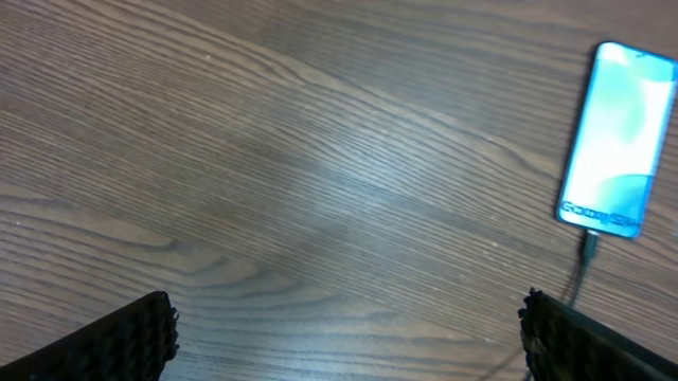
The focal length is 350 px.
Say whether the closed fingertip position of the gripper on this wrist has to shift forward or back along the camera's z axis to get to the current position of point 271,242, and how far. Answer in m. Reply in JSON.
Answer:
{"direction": "forward", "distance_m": 0.173}

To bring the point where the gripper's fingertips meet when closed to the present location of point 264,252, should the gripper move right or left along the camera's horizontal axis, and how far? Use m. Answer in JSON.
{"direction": "left", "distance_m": 0.058}

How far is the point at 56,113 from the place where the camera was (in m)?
0.251

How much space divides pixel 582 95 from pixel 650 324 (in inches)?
8.33

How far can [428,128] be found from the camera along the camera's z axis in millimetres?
279

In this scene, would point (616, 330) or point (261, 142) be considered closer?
point (261, 142)

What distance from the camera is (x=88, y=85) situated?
0.830 feet

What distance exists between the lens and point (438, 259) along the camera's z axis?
28.2cm

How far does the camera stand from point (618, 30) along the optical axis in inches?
11.62

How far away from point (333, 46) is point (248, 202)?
139mm

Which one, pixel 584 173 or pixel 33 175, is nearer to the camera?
pixel 33 175

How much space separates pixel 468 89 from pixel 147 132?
255mm

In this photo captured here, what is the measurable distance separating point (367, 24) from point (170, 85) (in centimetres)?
15.9

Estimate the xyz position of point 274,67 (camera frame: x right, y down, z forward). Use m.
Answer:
(-0.050, -0.096, 0.266)

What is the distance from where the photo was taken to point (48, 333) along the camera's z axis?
0.832ft

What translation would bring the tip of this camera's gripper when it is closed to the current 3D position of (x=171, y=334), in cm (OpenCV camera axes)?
(-4.7, 0.7, 0.1)

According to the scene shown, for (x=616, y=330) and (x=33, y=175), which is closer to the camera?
(x=33, y=175)

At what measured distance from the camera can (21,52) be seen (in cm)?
24.8

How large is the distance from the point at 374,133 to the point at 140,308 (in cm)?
22.0

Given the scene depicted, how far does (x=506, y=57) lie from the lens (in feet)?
0.935

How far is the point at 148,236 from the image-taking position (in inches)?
10.22

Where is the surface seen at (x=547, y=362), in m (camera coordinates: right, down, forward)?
(0.048, 0.040, 0.079)

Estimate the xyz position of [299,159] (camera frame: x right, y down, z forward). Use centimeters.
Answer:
(-3.2, -2.5, 26.9)

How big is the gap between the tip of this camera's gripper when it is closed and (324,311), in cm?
18.9

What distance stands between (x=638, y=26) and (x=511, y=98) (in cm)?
13.5
